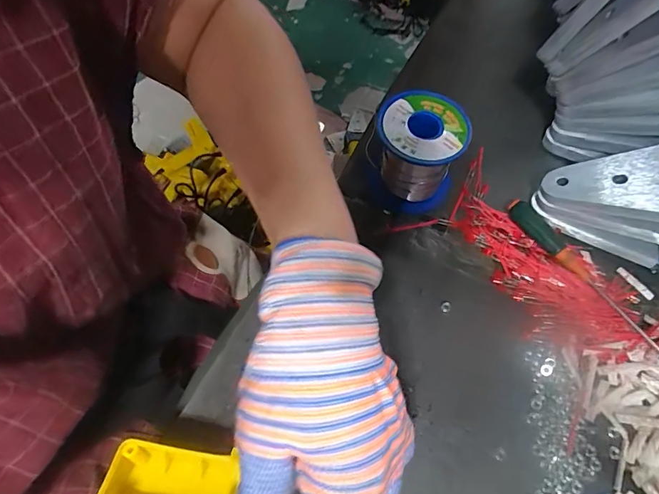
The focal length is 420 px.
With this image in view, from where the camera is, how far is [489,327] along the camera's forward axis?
0.912ft

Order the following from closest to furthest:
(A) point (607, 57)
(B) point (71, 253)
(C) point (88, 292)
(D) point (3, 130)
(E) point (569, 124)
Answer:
(D) point (3, 130) → (B) point (71, 253) → (C) point (88, 292) → (A) point (607, 57) → (E) point (569, 124)

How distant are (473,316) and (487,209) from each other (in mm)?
92

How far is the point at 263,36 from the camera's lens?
260 millimetres

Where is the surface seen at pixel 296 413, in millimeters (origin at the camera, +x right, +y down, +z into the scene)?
(-11, 61, 154)

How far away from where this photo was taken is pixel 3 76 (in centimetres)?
18.0

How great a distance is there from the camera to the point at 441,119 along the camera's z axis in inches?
11.44

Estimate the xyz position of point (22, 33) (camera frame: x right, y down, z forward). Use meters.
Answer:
(-0.122, -0.086, 0.183)

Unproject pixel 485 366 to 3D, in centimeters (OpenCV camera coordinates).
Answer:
(10.5, 7.9, 26.5)

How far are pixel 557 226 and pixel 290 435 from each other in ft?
0.843

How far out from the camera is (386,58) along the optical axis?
1.693m

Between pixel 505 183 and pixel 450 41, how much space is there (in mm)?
212

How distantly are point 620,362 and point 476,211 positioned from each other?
0.145m

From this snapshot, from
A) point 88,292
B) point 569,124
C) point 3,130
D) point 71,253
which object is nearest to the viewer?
point 3,130

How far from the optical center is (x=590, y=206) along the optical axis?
0.277 m

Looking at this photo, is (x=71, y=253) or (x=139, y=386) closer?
(x=71, y=253)

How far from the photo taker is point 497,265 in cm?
30.0

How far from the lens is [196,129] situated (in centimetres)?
114.3

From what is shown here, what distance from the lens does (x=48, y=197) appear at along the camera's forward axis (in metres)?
0.201

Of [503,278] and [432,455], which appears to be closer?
[432,455]

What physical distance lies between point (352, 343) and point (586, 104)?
0.917ft

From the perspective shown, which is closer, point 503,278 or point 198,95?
point 198,95

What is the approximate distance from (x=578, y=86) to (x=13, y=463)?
407mm
